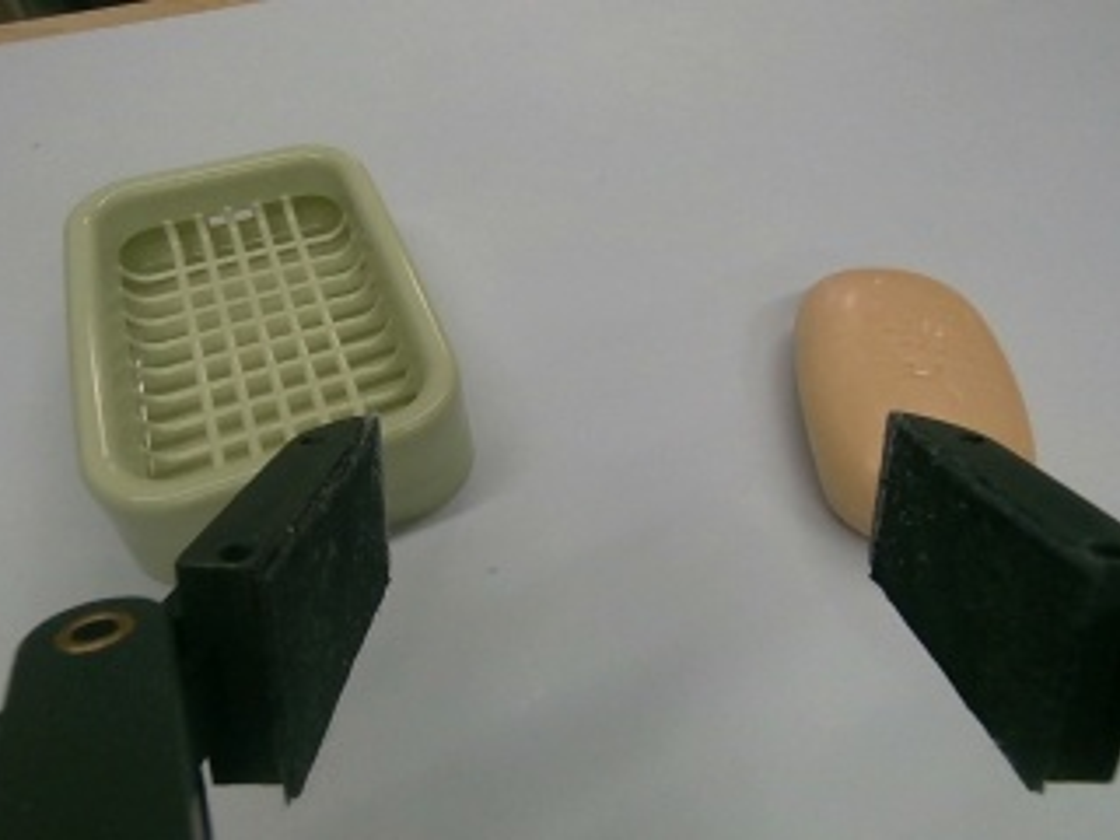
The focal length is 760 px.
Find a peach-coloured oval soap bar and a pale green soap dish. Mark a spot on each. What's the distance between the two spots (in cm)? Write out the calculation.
Peach-coloured oval soap bar: at (894, 341), depth ≈ 20.0 cm
Pale green soap dish: at (257, 334), depth ≈ 20.9 cm
Offset in the image plane ≈ 17.2 cm
Depth offset = 20.9 − 20.0 = 0.9 cm
Straight-line distance = √(offset in the image plane² + depth offset²) = √(17.2² + 0.9²) = 17.2 cm
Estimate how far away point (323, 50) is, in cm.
33.5
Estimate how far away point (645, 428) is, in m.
0.210
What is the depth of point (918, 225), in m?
0.269
